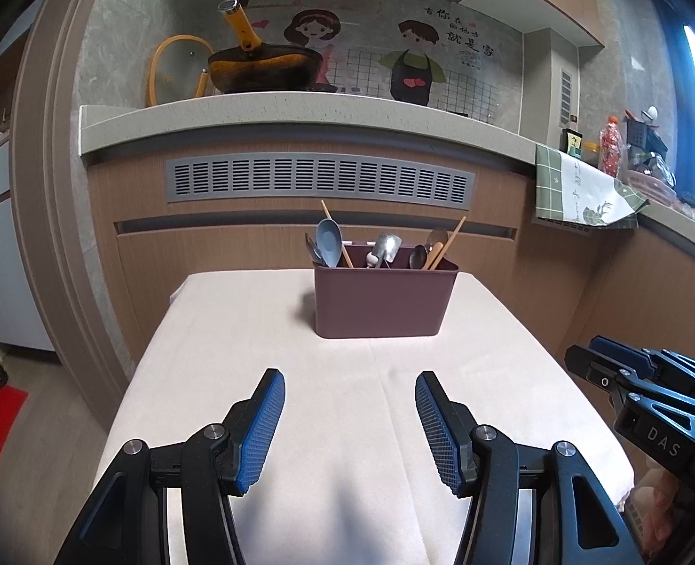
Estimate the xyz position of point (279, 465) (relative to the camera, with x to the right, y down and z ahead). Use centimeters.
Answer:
(-6.0, 15.8, 21.1)

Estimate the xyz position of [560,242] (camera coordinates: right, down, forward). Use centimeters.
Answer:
(57.6, -11.7, 62.7)

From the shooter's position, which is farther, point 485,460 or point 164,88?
point 164,88

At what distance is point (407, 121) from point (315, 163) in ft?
0.583

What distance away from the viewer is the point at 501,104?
37.52 inches

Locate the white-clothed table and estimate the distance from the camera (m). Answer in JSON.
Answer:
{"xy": [254, 339], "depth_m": 0.361}

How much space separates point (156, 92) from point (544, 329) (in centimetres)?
134.6

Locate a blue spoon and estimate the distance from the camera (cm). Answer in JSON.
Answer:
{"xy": [329, 242], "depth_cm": 38.8}

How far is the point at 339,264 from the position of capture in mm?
402

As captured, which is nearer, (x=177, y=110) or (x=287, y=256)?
(x=177, y=110)

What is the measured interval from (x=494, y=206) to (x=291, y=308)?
471mm

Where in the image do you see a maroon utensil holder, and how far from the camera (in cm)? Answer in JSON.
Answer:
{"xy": [384, 298], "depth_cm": 35.6}

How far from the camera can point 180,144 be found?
0.408 meters

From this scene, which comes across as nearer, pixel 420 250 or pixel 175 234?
pixel 420 250

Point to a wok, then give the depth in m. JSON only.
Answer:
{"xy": [263, 71], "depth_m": 0.508}

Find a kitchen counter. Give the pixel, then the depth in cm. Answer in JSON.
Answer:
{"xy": [301, 113], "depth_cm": 40.8}

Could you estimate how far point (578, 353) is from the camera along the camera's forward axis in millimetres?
132

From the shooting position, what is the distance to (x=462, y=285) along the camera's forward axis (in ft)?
1.818

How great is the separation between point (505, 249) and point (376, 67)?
0.796m

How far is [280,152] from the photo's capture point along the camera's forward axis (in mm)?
453

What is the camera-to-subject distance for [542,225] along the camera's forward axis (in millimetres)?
596

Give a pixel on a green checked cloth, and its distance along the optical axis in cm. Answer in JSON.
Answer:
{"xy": [578, 188], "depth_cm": 51.7}

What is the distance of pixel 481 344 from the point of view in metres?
0.388
